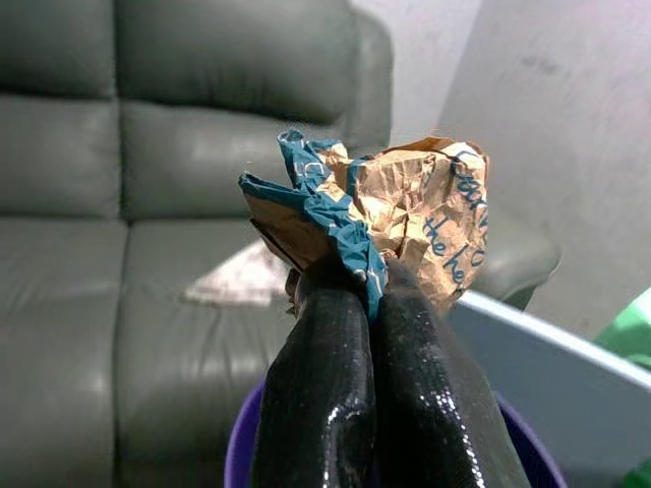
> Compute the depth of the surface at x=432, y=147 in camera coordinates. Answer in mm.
roughly 147 mm
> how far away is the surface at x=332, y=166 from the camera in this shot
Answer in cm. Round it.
roughly 12 cm
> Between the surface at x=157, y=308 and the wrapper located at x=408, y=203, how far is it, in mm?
roughly 593 mm
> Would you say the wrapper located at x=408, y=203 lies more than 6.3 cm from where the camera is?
yes
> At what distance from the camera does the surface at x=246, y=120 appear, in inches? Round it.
roughly 37 in
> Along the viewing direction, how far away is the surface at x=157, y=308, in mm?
roughly 634 mm
